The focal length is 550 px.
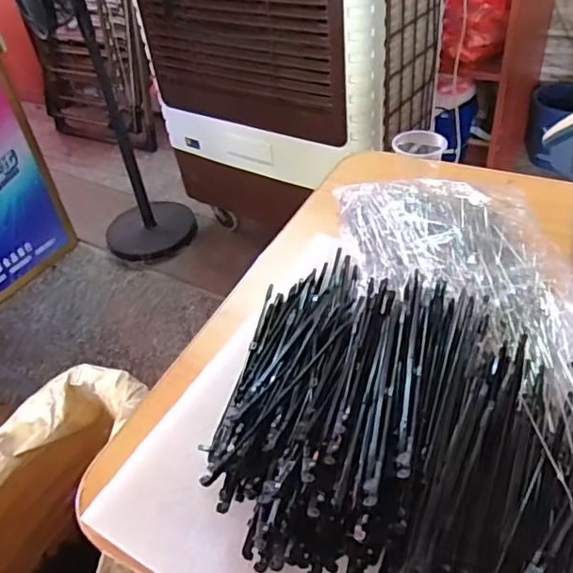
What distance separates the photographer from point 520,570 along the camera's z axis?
0.331 metres

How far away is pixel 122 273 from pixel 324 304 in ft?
4.322

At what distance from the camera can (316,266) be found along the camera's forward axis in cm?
58.6

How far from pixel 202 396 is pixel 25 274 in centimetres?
149.1

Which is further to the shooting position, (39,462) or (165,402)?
(39,462)

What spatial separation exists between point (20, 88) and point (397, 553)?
2756 mm

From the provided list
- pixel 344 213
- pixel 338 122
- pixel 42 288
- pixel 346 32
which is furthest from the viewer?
pixel 42 288

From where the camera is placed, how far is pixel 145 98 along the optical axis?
2.169m

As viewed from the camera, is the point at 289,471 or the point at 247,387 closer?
the point at 289,471

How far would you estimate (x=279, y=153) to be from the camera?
1.409 meters

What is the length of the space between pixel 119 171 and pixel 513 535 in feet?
6.431

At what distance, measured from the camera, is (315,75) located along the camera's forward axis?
119.5cm

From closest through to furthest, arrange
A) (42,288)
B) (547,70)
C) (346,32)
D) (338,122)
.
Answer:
(346,32) < (338,122) < (42,288) < (547,70)

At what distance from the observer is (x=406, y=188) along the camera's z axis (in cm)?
61.0

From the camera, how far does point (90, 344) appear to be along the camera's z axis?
1.561m

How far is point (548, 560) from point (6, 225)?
165.8 centimetres

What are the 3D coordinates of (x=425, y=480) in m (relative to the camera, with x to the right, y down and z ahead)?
(0.090, 0.125, 0.362)

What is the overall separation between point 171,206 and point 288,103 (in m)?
0.784

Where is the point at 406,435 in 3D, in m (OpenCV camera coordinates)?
(0.081, 0.100, 0.372)

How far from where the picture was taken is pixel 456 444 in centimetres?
37.9

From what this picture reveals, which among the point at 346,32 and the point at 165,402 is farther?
the point at 346,32

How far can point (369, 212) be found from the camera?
0.609 meters

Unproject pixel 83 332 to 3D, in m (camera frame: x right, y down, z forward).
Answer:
(-0.563, 0.125, 1.535)
